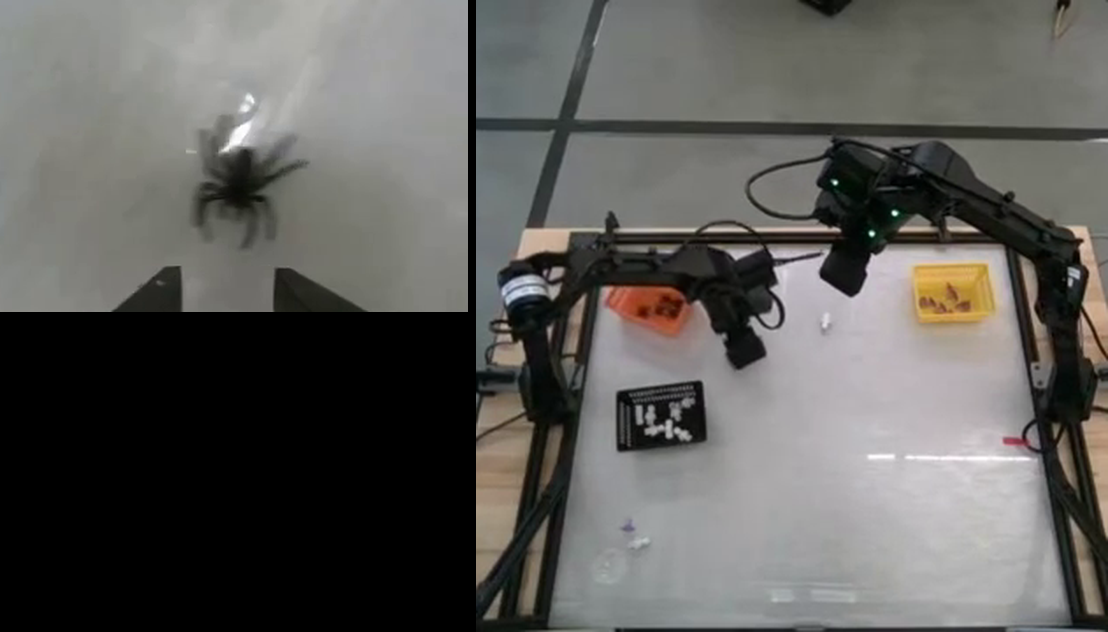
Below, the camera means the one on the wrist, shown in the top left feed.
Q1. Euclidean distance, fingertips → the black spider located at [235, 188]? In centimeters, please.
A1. about 2.9 centimetres

